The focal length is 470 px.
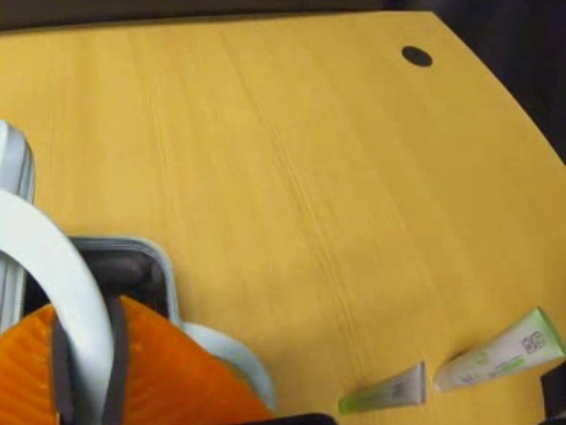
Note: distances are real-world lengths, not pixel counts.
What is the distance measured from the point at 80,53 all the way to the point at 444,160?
0.518 meters

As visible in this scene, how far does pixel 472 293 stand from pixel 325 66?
0.400 m

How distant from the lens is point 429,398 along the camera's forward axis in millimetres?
432

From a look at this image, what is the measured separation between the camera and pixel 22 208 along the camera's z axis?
4.74 inches

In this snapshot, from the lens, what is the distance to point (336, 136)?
22.53 inches

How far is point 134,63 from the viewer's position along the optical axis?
558 mm

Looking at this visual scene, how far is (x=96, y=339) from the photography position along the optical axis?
119 mm

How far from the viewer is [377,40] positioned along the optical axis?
716mm

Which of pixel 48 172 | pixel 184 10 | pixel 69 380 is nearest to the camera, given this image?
pixel 69 380

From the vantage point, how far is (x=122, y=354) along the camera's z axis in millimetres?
115

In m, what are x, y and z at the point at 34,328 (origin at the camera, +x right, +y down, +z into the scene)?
(-0.068, 0.042, 0.119)

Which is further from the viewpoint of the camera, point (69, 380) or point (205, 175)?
point (205, 175)

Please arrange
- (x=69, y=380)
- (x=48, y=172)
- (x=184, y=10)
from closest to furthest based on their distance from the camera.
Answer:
(x=69, y=380) < (x=48, y=172) < (x=184, y=10)

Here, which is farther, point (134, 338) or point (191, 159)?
point (191, 159)

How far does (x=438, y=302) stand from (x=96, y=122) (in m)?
0.447

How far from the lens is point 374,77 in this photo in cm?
65.4

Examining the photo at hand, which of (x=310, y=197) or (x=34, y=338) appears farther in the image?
(x=310, y=197)

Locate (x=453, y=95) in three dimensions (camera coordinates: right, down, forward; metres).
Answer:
(0.278, -0.182, 0.680)

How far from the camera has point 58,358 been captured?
0.108 m

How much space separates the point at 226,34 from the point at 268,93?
0.146m

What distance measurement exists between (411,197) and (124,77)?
0.395 metres

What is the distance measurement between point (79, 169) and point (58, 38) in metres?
0.266

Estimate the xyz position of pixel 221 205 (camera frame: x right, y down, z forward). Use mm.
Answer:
(-62, -8, 474)
